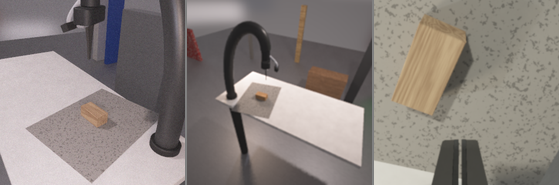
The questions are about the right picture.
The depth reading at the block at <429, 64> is 0.26 meters.
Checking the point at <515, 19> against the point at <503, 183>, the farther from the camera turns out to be the point at <503, 183>.
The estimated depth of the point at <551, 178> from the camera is 1.61 meters.
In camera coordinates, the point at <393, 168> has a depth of 0.38 meters.
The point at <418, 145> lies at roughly 0.36 meters from the camera.
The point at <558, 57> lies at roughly 0.31 meters from the camera.
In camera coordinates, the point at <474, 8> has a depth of 0.28 meters.
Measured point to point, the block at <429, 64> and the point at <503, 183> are 0.23 meters apart.
